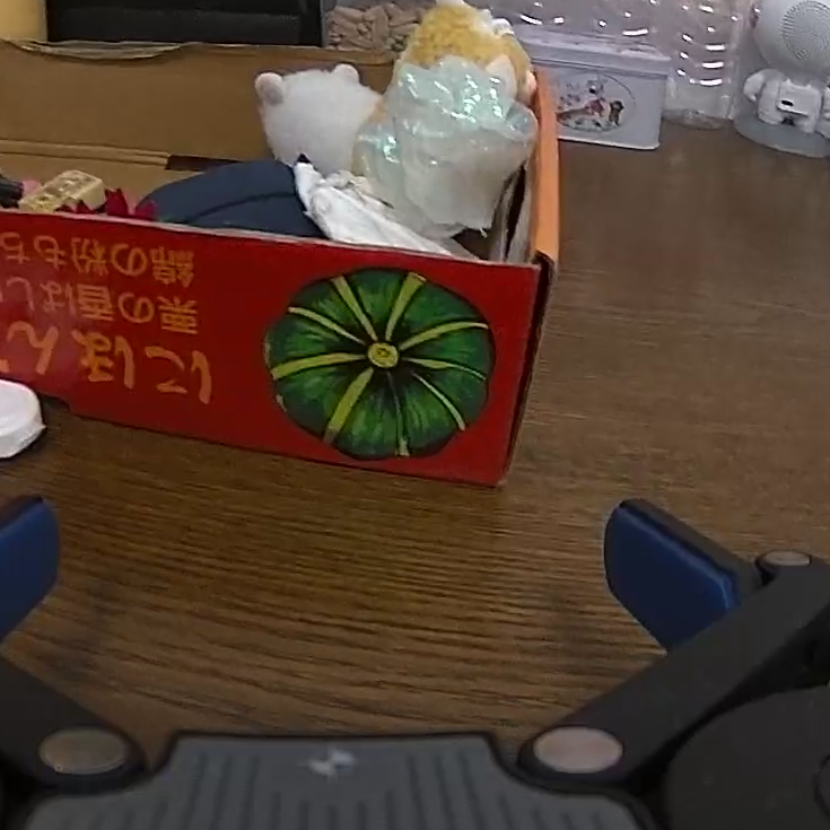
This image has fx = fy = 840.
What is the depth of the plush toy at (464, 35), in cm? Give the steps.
True size ~ 4.8 cm
Edges: (420, 20), (528, 58)
Size in pixels = sqrt((528 - 420)**2 + (58 - 20)**2) = 114 px
Depth = focal length * true size / size in pixels = 840 * 4.8 / 114 = 35.4 cm
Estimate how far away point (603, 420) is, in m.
0.263
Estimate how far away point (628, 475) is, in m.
0.238
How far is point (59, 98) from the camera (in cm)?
45.2
